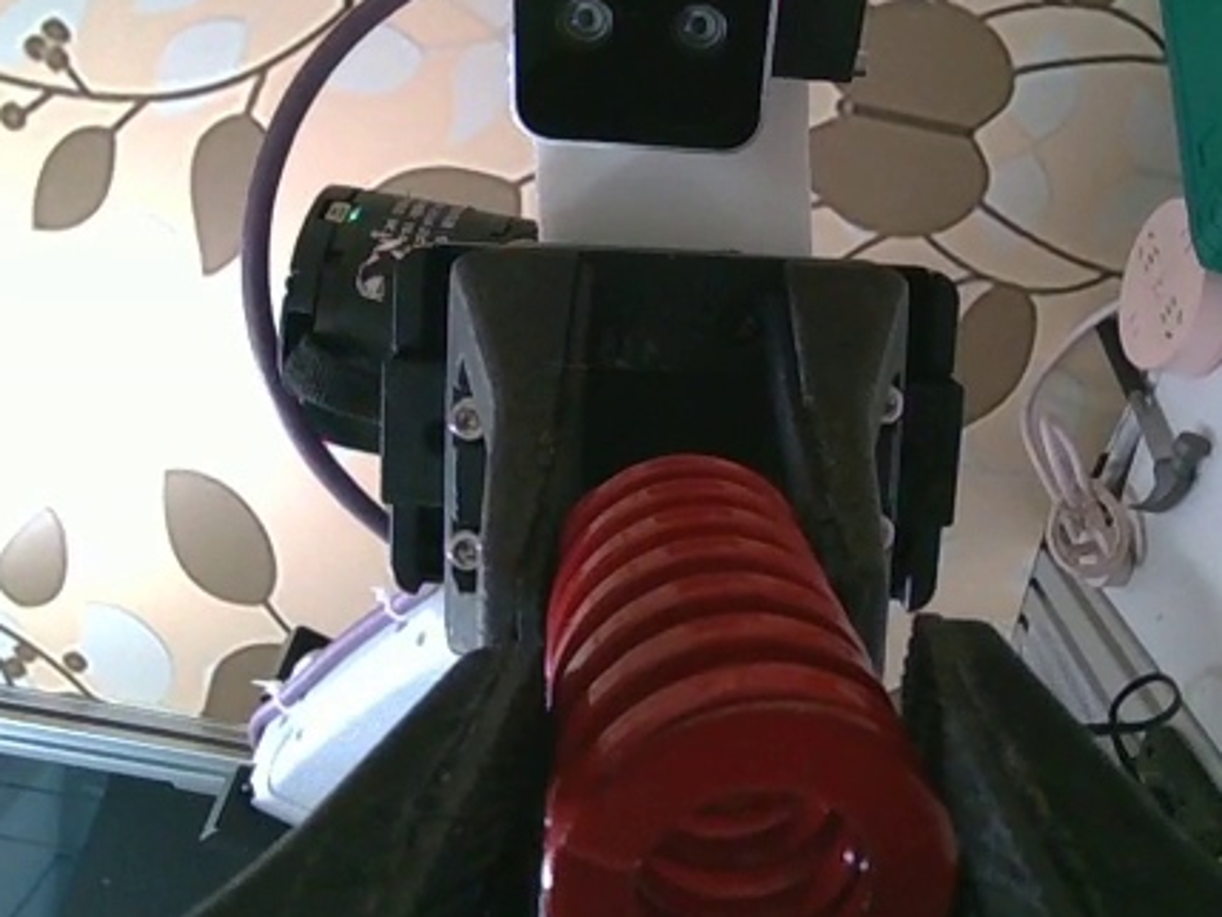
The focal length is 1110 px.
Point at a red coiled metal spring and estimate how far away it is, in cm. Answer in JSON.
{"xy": [750, 832], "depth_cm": 8.5}
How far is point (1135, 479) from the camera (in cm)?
66.4
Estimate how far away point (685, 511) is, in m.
0.113
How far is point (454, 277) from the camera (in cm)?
18.8
